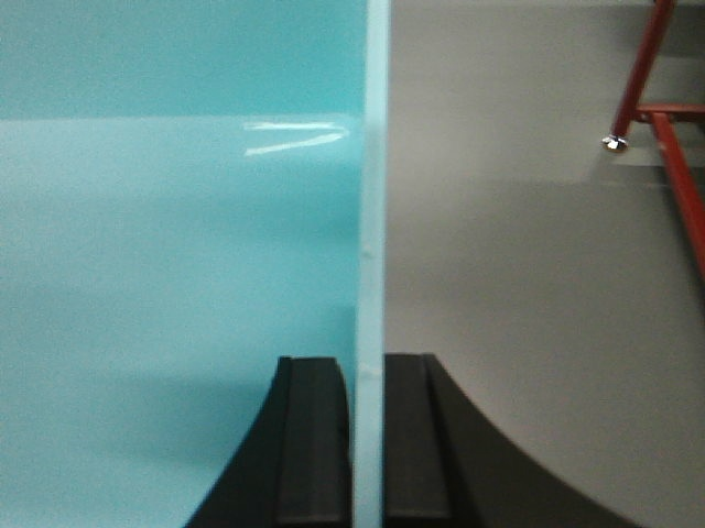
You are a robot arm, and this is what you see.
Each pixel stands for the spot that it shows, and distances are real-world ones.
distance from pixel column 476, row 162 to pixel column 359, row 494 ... 1.744m.
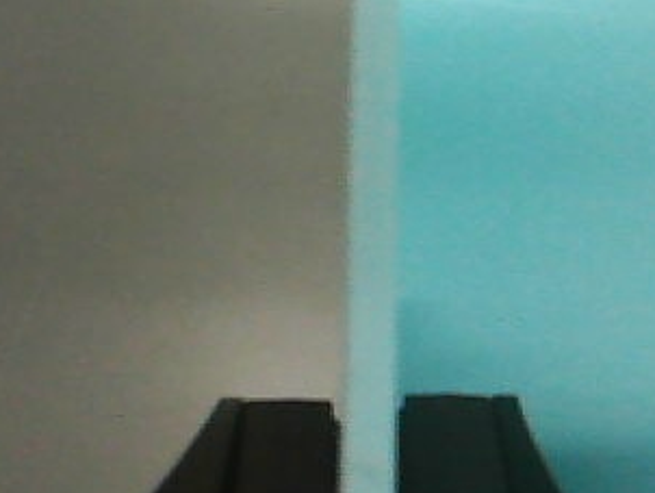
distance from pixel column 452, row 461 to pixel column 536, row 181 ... 0.115m.
